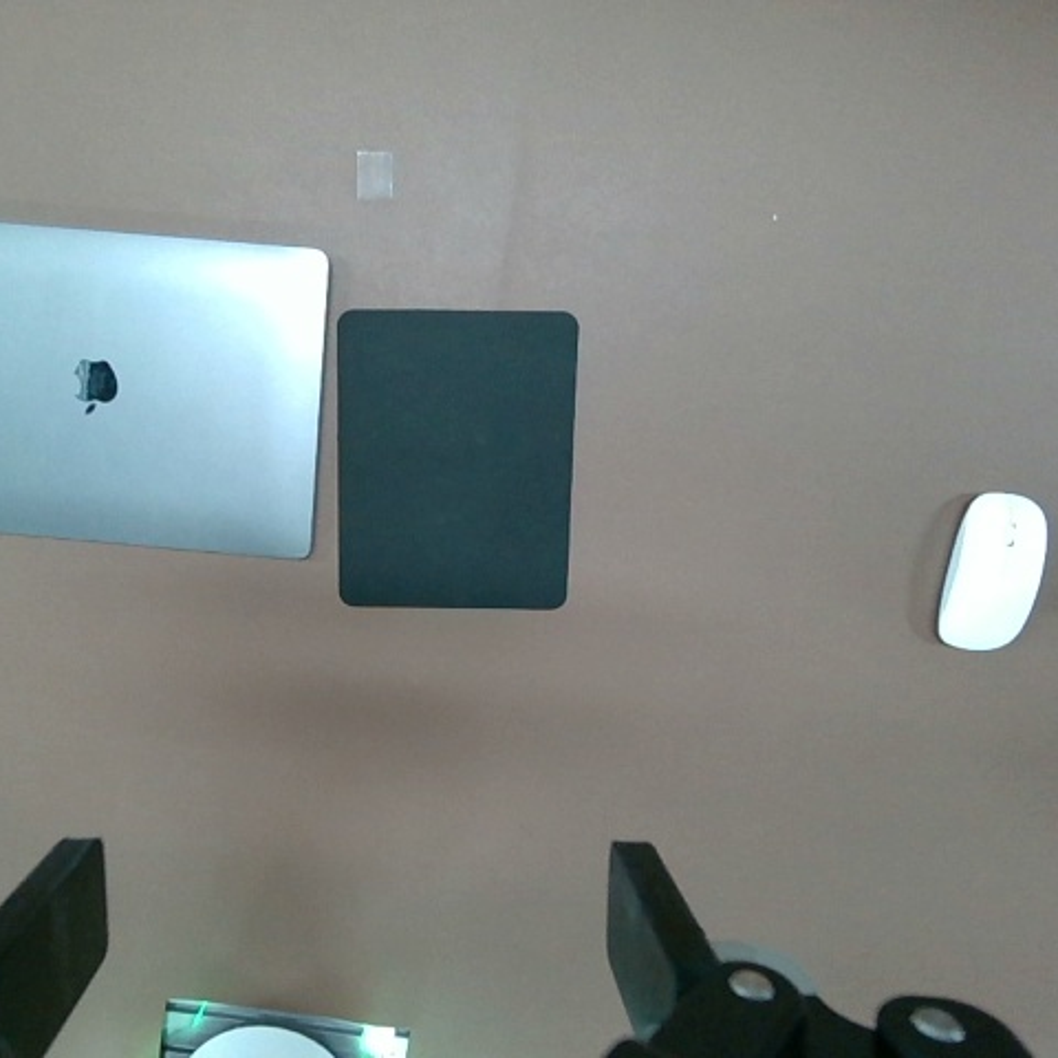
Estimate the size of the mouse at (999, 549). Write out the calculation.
Actual size ≈ 10.9 cm
Edges: (977, 648), (1012, 495)
Size in pixels = √((1012 - 977)² + (648 - 495)²) = 157 px
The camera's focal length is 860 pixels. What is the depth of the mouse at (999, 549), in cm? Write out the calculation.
Depth = focal length × actual size / size in pixels = 860 × 10.9 / 157 = 59.7 cm
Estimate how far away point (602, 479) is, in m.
0.596
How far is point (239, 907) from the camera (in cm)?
66.7
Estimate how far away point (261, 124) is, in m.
0.557
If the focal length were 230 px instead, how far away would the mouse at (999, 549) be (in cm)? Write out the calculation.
Depth = focal length × actual size / size in pixels = 230 × 10.9 / 157 = 16.0 cm
